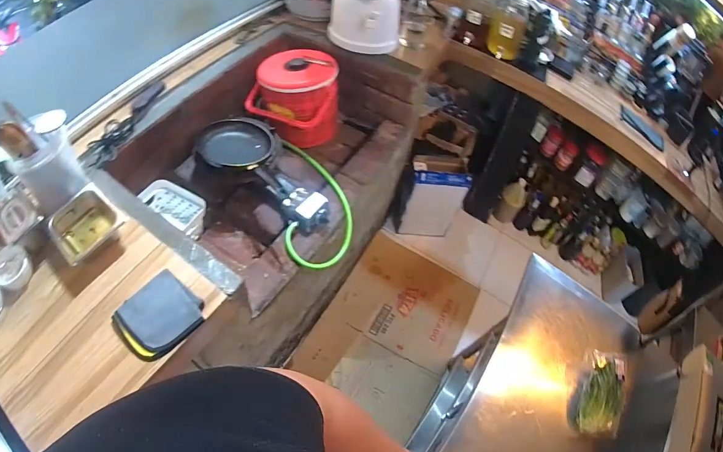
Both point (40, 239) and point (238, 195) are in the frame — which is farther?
point (238, 195)

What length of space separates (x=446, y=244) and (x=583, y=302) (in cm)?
100.6

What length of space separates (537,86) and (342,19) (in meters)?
0.837

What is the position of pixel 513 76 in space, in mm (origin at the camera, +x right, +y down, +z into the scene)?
(657, -589, 1381)

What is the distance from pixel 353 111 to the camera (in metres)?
1.496

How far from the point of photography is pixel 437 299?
178.5cm

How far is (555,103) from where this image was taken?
4.647ft

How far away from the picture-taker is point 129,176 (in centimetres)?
101.7

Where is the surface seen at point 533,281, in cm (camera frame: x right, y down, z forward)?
(49.3, 15.1, 98.2)

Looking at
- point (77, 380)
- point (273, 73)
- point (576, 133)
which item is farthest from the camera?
point (576, 133)

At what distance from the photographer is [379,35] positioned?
3.931ft

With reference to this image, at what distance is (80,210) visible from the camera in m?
0.708

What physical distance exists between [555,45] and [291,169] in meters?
1.375

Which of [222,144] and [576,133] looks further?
[576,133]

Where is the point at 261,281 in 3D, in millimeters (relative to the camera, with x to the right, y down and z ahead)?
(-264, 149, 975)

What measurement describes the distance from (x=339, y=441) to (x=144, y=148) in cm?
98.5

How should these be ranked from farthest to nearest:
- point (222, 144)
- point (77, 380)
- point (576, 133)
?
1. point (576, 133)
2. point (222, 144)
3. point (77, 380)

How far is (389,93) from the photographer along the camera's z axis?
51.55 inches

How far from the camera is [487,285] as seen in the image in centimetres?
182.3

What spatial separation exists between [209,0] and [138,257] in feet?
3.122

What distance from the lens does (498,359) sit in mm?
844

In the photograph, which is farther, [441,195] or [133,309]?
[441,195]

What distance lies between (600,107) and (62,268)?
202.5 cm
